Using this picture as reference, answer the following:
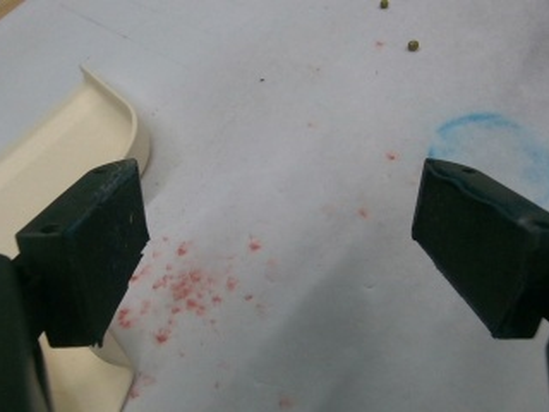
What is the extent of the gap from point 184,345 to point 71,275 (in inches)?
3.12

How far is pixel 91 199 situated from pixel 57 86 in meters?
0.211

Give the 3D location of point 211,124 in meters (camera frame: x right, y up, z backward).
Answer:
(-0.033, 0.042, -0.193)

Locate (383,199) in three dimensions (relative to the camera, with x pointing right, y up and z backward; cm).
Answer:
(4.3, 0.2, -15.1)

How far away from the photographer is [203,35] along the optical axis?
0.767ft

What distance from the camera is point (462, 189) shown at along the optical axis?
0.280ft

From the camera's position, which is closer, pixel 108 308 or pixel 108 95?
pixel 108 308

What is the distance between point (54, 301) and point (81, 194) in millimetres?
24

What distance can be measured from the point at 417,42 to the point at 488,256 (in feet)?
0.467

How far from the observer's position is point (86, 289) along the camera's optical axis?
0.241 feet

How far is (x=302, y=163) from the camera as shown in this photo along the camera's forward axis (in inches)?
6.61

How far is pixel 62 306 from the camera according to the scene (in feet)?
0.238

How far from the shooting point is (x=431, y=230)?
98 millimetres

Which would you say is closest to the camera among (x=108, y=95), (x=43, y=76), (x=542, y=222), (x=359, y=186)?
(x=542, y=222)

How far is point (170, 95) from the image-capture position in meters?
0.212

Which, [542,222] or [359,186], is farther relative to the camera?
[359,186]

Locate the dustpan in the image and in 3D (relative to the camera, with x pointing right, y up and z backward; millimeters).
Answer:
(26,182), at (-139, 13, -202)

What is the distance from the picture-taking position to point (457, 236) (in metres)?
0.088
